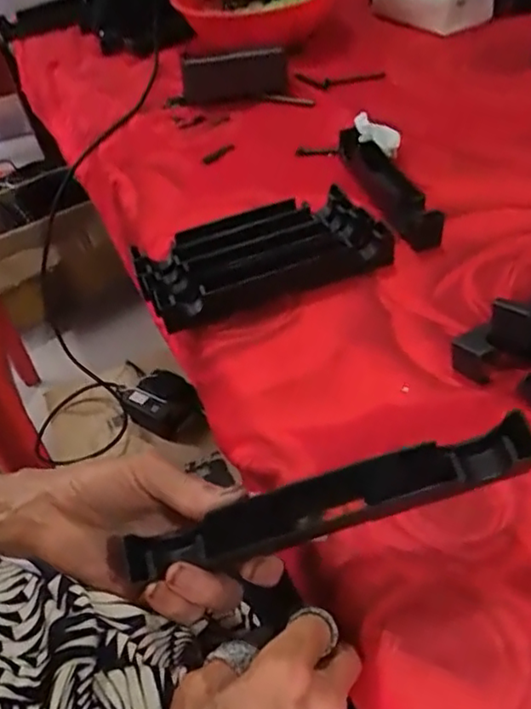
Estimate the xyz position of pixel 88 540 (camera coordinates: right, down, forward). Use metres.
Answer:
(-0.092, 0.097, 0.316)

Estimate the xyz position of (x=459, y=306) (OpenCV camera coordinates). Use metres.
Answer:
(0.146, -0.035, 0.480)

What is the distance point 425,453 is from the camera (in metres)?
0.292

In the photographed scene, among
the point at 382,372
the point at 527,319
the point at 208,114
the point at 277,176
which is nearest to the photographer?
the point at 527,319

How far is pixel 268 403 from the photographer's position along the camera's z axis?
0.434 metres

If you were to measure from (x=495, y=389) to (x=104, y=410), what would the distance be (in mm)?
610

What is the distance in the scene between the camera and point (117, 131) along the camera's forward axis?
0.780m

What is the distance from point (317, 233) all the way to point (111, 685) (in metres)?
0.378

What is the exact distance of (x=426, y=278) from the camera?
0.517 metres

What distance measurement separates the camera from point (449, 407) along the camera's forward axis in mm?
405

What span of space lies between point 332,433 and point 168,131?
50.6cm

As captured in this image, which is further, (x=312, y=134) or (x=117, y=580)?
(x=312, y=134)

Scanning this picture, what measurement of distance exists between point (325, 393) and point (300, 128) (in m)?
0.390

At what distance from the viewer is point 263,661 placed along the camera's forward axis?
247 mm

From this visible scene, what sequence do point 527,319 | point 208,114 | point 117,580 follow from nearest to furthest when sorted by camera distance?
1. point 117,580
2. point 527,319
3. point 208,114

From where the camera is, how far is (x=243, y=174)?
2.185 ft

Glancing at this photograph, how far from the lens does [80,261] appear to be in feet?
4.208

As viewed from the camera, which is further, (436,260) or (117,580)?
(436,260)

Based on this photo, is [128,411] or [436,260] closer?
[436,260]

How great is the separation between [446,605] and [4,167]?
1636 millimetres

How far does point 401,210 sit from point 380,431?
0.226 meters

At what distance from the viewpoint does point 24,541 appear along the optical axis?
32.1 centimetres

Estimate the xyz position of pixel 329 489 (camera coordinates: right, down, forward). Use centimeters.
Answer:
(3.0, 6.3, 28.5)
